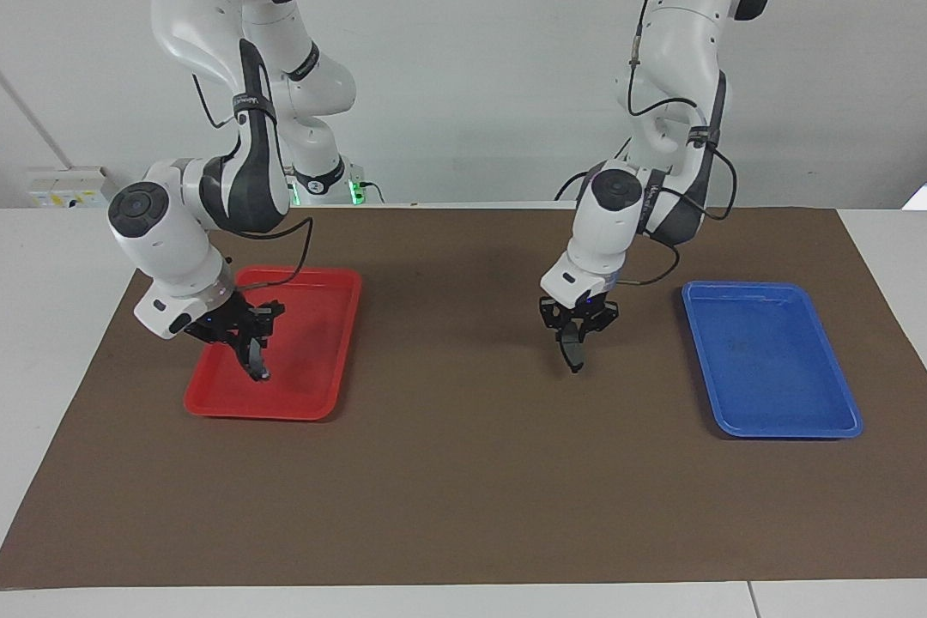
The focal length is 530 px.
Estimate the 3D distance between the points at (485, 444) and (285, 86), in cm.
81.9
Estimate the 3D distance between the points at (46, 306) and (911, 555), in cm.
160.9
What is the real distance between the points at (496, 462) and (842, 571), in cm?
55.2
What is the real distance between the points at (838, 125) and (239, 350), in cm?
203.8
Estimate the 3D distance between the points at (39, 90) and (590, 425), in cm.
189.8
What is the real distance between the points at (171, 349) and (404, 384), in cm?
45.6
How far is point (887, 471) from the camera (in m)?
0.90
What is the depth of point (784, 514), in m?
0.85
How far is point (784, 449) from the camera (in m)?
0.91
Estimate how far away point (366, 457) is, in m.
0.89
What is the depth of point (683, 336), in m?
1.04
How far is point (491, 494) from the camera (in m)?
0.86
